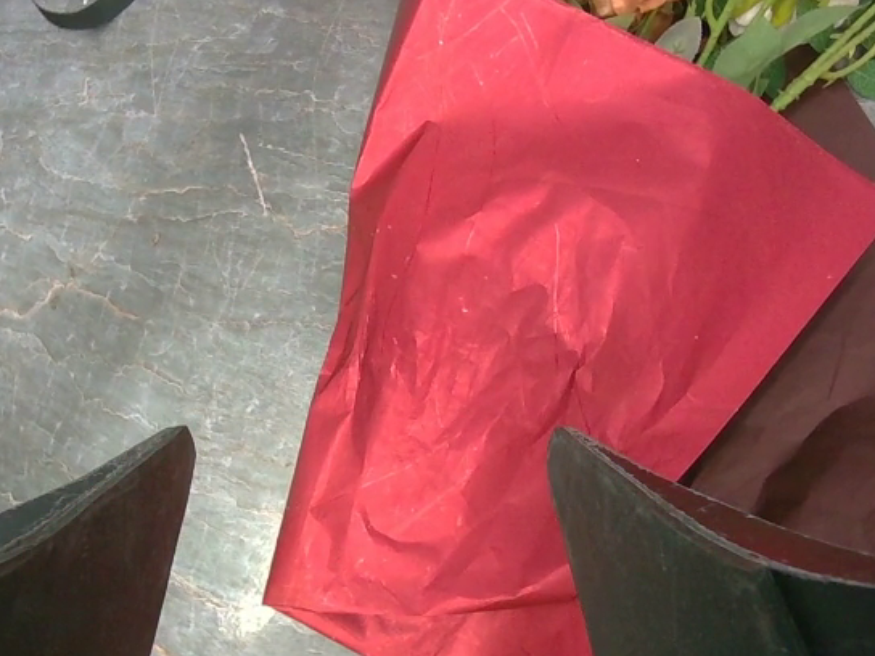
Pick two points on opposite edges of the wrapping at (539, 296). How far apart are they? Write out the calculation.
True span ≈ 35.2 cm
Endpoints: (348, 646), (671, 56)
Apparent span = √((671 − 348)² + (646 − 56)²) = 673 px
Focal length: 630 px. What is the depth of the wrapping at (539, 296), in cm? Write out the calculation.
Depth = focal length × true span ÷ apparent span = 630 × 35.2 ÷ 673 = 33.0 cm
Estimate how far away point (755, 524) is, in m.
0.09
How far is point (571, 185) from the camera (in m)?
0.33
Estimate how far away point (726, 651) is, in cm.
7.5
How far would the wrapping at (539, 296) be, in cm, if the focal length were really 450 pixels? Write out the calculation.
Depth = focal length × true span ÷ apparent span = 450 × 35.2 ÷ 673 = 23.5 cm
